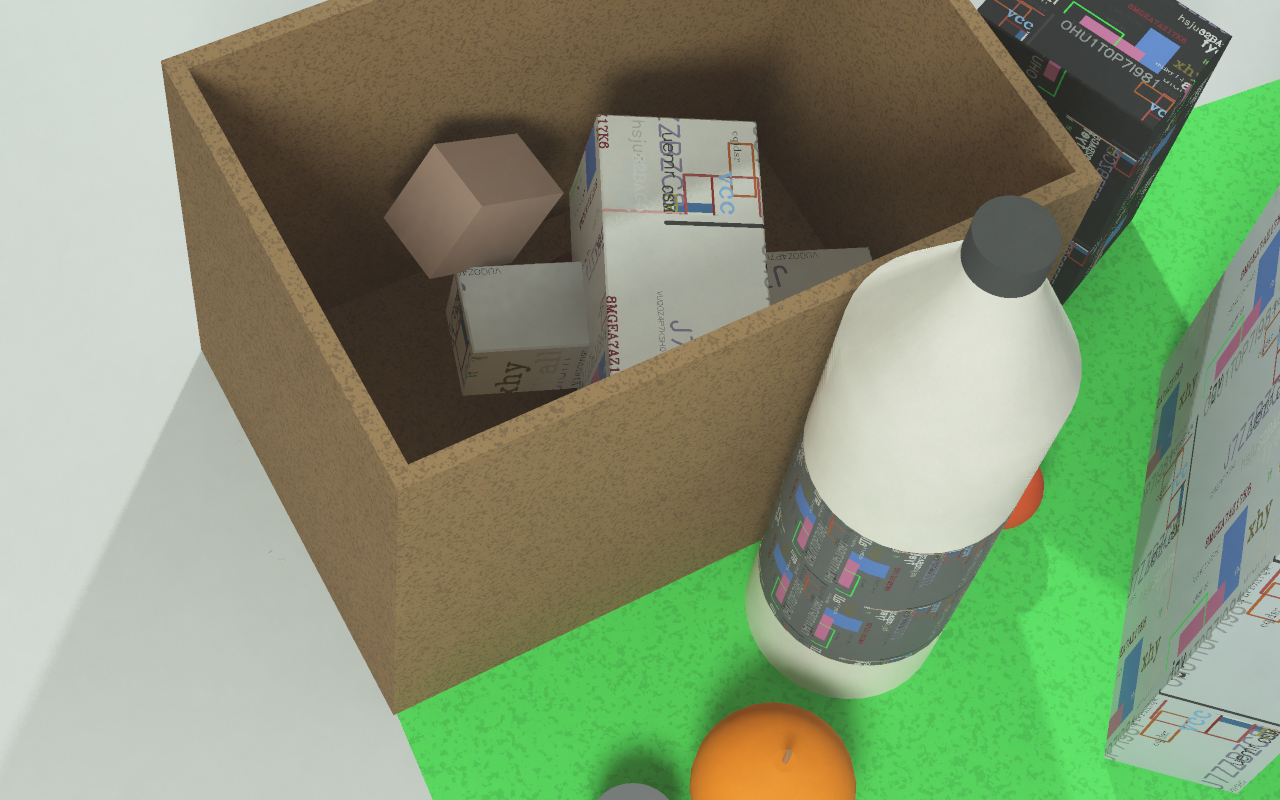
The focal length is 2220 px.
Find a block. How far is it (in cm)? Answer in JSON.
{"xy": [472, 204], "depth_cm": 91.3}
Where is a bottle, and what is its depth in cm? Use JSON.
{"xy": [914, 453], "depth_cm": 77.8}
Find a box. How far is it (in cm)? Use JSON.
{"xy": [665, 234], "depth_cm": 91.9}
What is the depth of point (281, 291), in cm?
80.3
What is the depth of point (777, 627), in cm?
95.3
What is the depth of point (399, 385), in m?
1.025
